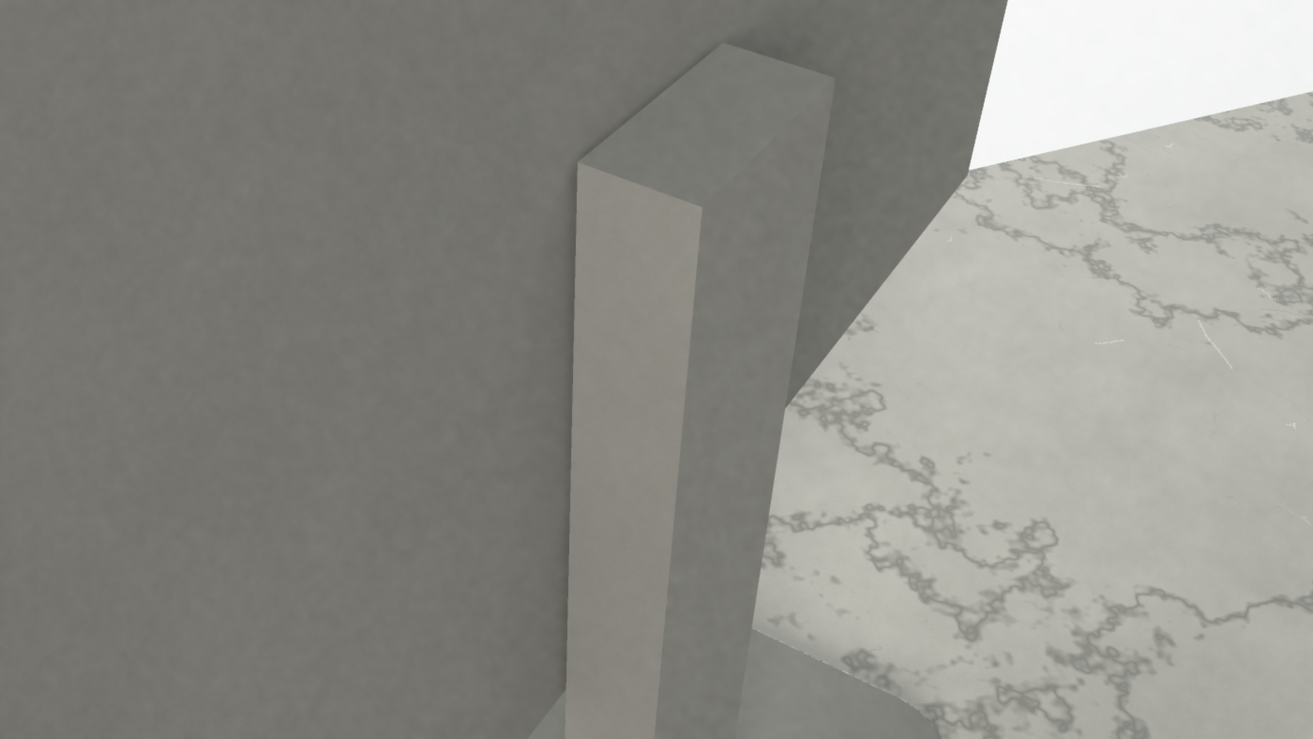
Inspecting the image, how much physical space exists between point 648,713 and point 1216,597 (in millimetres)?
313

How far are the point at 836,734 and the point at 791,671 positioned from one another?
0.029m

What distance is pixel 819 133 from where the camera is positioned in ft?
0.922

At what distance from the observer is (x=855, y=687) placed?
0.499 metres

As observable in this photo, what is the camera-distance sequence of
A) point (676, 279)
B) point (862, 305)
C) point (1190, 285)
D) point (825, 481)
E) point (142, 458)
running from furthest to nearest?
point (1190, 285) → point (825, 481) → point (862, 305) → point (676, 279) → point (142, 458)

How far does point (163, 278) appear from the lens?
168mm

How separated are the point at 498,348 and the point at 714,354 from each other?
0.045 m

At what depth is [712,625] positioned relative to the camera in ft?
1.139

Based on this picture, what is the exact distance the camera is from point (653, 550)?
299mm

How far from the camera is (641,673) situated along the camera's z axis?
326mm

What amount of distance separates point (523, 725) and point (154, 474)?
0.172 meters

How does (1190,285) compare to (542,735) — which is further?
(1190,285)

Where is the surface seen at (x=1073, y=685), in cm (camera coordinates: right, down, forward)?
(15.3, 11.5, 51.7)

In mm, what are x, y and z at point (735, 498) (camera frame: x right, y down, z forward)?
(18, 30, 324)

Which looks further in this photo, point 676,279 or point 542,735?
point 542,735

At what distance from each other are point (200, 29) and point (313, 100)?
0.024 metres

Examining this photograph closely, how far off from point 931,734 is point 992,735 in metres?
0.028

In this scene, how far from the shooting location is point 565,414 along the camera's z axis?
0.289 metres

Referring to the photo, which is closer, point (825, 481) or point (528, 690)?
point (528, 690)

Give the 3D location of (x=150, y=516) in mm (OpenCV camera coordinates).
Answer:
(-65, 19, 183)

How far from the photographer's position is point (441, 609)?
270mm

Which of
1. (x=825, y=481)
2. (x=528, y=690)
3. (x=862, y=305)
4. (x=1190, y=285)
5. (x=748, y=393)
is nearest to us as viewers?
(x=748, y=393)

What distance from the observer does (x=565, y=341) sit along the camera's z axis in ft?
0.904
